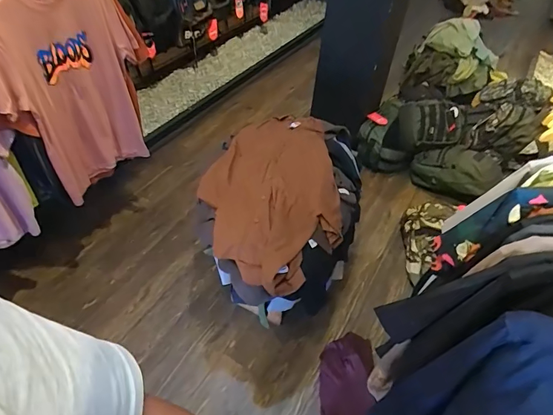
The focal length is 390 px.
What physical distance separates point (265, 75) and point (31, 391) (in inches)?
97.67

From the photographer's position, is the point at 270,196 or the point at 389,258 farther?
the point at 389,258

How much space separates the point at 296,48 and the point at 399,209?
128.4 cm

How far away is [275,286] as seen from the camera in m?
1.157

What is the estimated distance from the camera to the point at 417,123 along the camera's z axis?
2009 millimetres

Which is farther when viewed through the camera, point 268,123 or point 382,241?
point 382,241

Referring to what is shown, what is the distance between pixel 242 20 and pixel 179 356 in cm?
199.7

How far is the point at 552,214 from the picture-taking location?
2.055 ft

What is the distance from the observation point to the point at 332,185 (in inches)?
49.15

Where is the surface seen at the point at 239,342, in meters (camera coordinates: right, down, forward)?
(-0.143, 0.527, 1.522)

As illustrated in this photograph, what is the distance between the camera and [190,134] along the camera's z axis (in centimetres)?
232.4

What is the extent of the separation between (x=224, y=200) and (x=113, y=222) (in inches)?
36.50

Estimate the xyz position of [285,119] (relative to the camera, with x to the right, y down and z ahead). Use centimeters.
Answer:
(3.2, -31.9, 141.6)

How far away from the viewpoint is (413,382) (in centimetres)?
72.2

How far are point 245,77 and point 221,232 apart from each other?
4.937 feet

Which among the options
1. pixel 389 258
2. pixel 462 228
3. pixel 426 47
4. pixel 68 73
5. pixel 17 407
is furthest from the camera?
pixel 426 47

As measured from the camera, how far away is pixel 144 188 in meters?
2.029

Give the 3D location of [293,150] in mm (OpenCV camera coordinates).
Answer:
(57, -195, 1335)

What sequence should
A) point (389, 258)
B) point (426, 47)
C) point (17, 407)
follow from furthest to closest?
point (426, 47) > point (389, 258) > point (17, 407)

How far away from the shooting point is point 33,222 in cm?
144.4

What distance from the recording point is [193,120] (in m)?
2.282

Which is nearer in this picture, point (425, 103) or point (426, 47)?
point (425, 103)

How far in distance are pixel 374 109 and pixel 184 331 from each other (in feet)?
4.805
